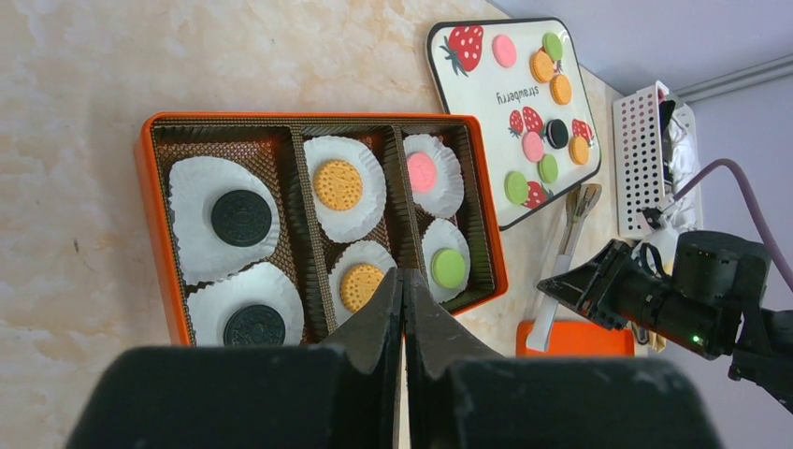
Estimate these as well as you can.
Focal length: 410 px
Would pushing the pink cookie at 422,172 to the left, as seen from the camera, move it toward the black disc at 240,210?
yes
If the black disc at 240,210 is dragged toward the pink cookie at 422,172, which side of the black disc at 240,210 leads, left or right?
right
